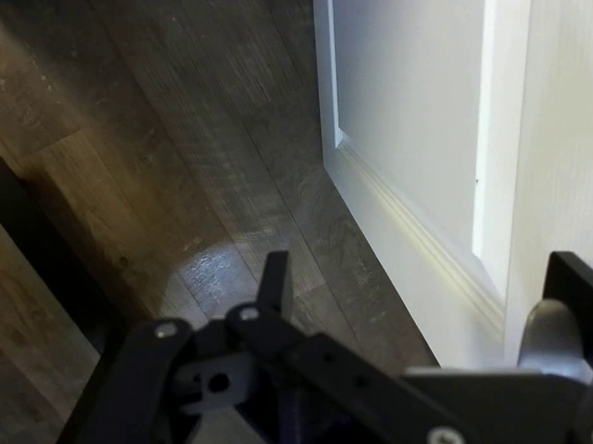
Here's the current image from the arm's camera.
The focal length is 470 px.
point x=556, y=272 distance from viewpoint	14.7cm
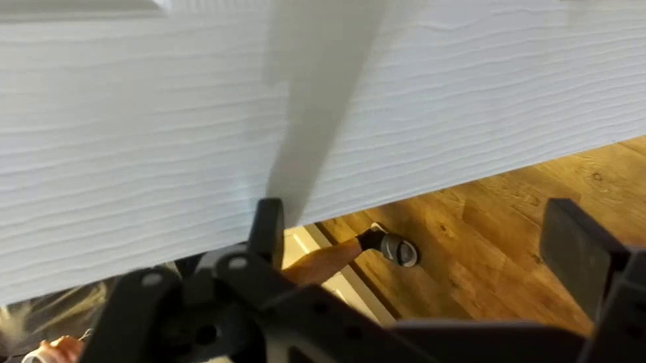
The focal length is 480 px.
point x=235, y=185 distance from viewpoint	15.2cm
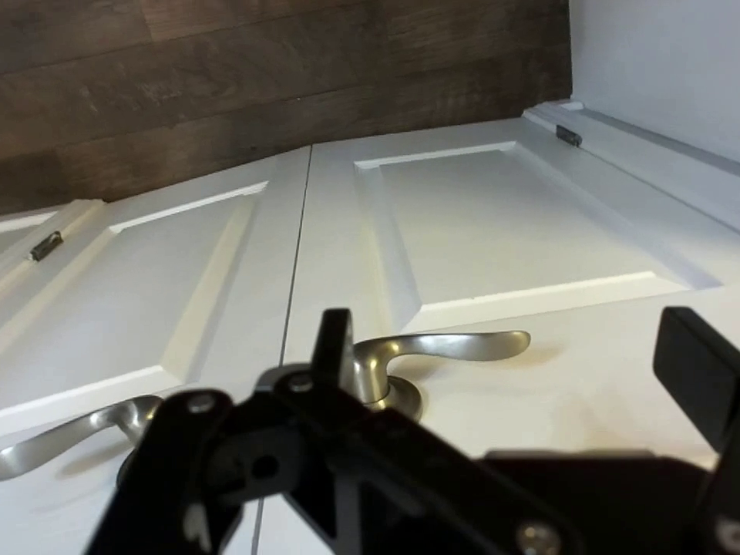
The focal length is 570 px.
point x=416, y=190 distance from viewpoint	83.8cm
